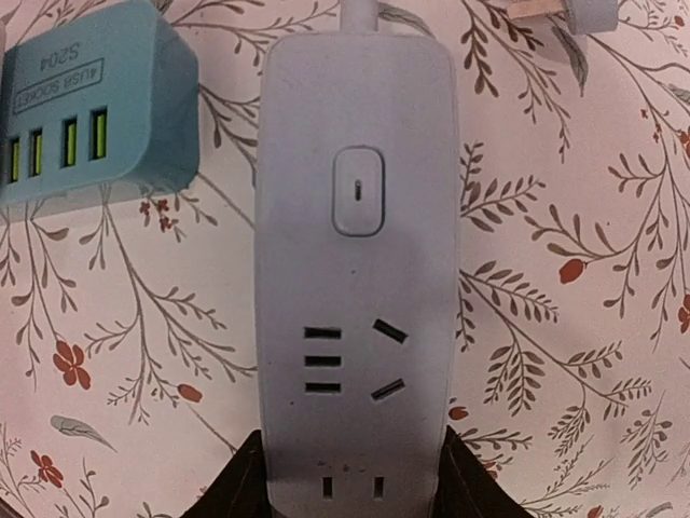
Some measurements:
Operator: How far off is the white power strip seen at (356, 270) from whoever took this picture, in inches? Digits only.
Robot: 2.6
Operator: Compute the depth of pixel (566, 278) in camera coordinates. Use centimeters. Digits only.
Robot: 10.8
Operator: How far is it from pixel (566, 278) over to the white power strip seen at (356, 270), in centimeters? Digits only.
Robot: 8.3
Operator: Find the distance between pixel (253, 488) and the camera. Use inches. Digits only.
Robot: 2.5
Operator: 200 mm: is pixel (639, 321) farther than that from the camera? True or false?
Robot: False.
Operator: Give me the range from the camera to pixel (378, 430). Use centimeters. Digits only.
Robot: 7.2
